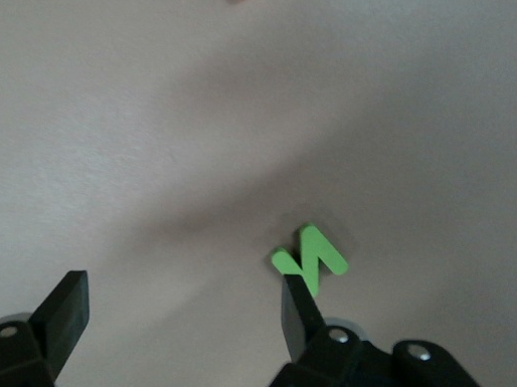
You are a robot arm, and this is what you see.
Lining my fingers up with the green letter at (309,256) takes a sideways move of 6cm right.
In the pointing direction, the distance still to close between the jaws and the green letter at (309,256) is 4cm.
